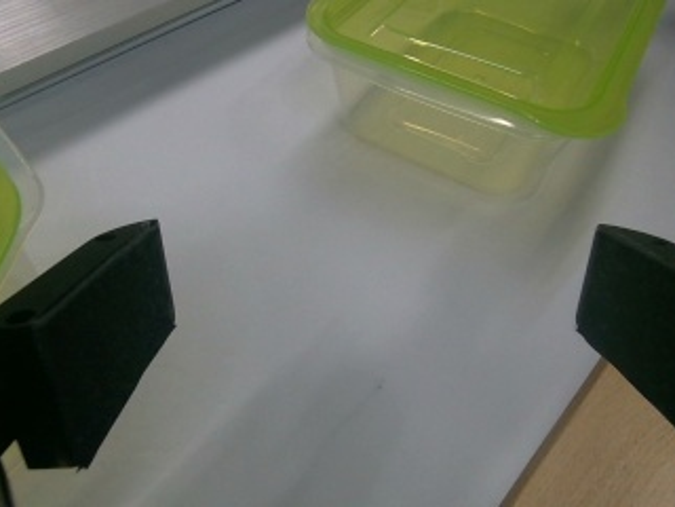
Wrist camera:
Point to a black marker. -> not in this picture
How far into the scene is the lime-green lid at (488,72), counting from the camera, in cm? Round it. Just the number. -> 23
